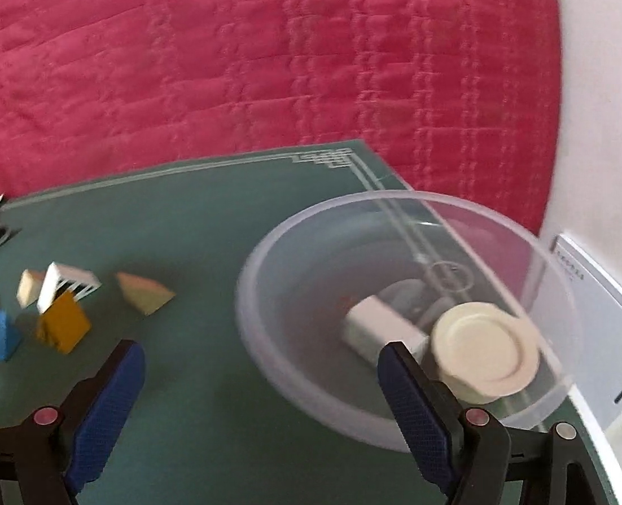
**Question:** Who's farther from the camera here, the surface at <158, 197> or the white power adapter @ <377, 328>?
**Answer:** surface at <158, 197>

**Question:** What is the depth value of the cream round lid @ <485, 342>? (Unit: cm) Digits only.
**Answer:** 17.6

**Question:** What is the depth value of the surface at <248, 245>? (Unit: cm) Digits only.
**Answer:** 30.1

**Question:** Depth estimate for the surface at <408, 344>, please. (Unit: cm) Digits only.
**Answer:** 17.0

**Question:** Work out how far the cream round lid @ <485, 342> is from the white power adapter @ <377, 328>. (Unit: cm) Digits only.
**Answer:** 6.5

**Question:** Say whether the surface at <437, 180> is located less than 30 cm from the camera that shot this. (Y/N)
**Answer:** N

